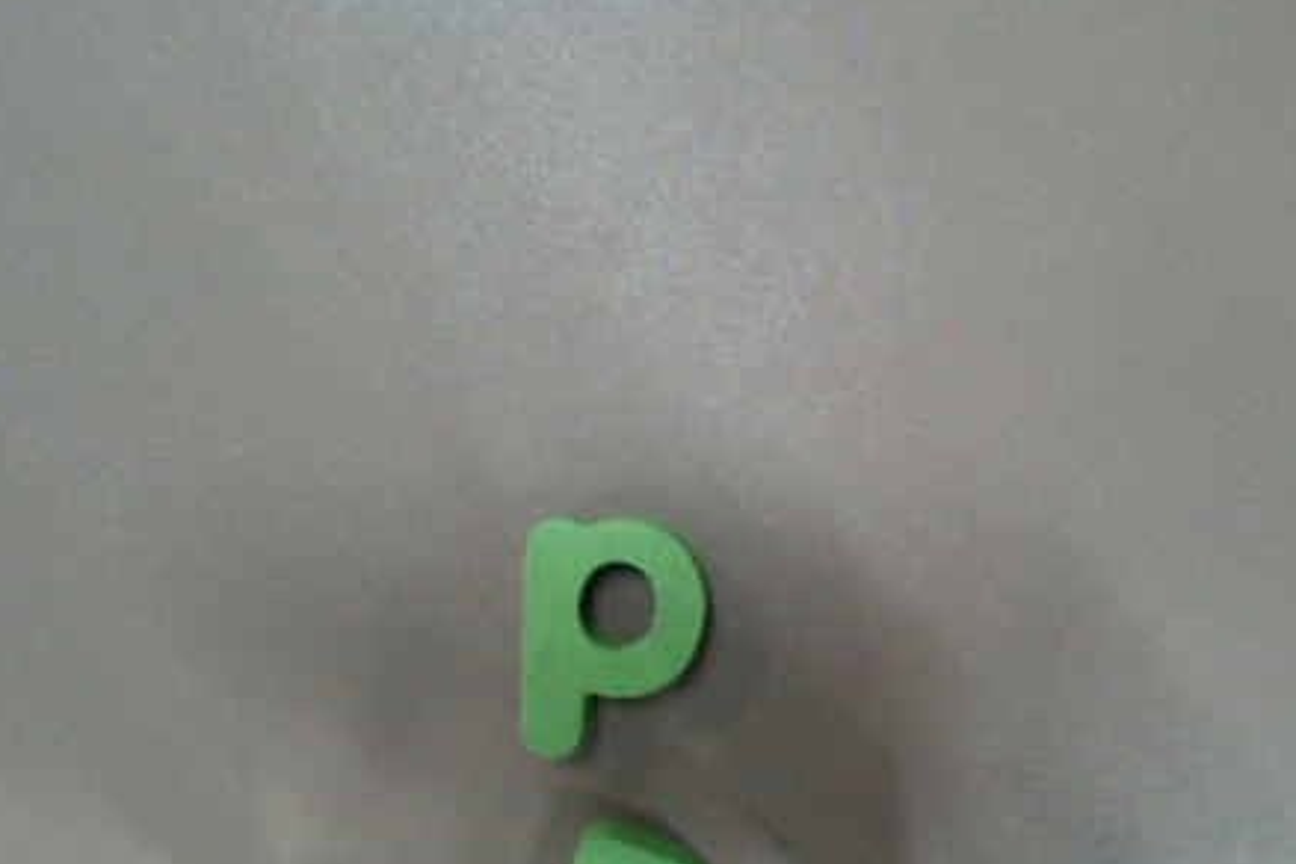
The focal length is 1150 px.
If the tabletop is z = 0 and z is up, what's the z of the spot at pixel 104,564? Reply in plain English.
Its height is 0.0 inches.

